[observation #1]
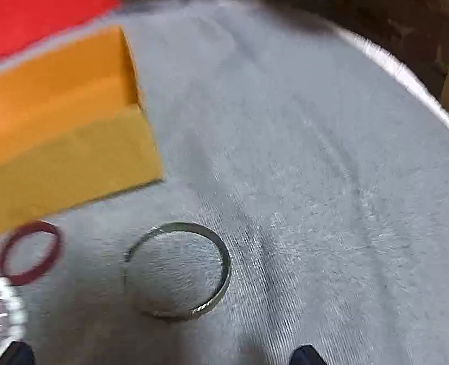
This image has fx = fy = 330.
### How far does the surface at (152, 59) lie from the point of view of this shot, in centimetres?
It's about 38.4 centimeters away.

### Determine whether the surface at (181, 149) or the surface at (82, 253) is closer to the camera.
The surface at (82, 253) is closer.

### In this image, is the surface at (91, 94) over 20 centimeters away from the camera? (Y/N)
Y

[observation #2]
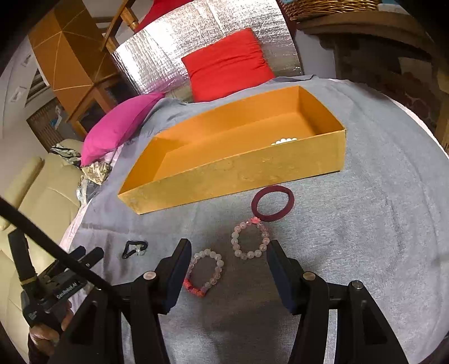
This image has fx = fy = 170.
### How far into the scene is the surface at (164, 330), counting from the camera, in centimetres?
About 15.1 centimeters from the camera.

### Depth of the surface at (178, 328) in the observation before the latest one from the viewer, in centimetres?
15.8 centimeters.

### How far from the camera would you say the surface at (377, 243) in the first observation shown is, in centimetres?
It's about 18.9 centimeters away.

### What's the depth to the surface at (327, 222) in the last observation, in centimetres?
It's about 16.1 centimeters away.

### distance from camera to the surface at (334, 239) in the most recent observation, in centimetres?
Around 14.7 centimeters.

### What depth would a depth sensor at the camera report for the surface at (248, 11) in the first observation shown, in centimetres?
I'd say 49.3 centimeters.

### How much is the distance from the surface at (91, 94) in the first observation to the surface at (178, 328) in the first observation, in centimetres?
It comes to 28.3 centimeters.

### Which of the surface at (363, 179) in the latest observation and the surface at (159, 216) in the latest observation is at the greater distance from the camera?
The surface at (159, 216) in the latest observation lies farther out.

